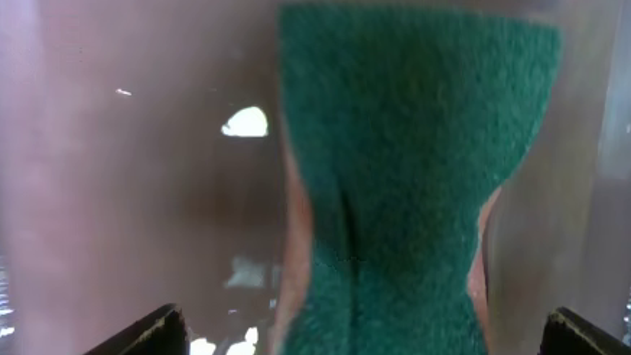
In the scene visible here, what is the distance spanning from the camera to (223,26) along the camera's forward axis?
11.0 cm

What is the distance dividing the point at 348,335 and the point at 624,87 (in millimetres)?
89

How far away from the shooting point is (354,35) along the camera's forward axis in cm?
8.2

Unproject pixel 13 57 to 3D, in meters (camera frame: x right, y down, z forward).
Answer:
(-0.070, -0.028, 0.115)

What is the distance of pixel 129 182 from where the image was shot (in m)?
0.121

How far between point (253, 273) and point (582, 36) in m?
0.101

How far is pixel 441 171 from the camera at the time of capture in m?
0.087

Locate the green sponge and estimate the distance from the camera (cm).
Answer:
[410,147], 8.6 cm

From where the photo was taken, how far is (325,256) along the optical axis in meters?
0.094

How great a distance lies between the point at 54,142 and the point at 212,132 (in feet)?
0.127

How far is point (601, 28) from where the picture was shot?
0.341 feet

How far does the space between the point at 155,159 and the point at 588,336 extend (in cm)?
10.1

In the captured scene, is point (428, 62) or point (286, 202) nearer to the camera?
point (428, 62)

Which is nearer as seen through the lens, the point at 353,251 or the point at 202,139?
the point at 353,251

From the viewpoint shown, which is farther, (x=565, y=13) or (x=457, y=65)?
(x=565, y=13)

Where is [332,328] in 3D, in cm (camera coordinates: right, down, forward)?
(0.4, 3.1, 9.7)

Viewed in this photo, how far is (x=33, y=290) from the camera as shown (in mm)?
130

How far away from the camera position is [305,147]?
0.291 ft
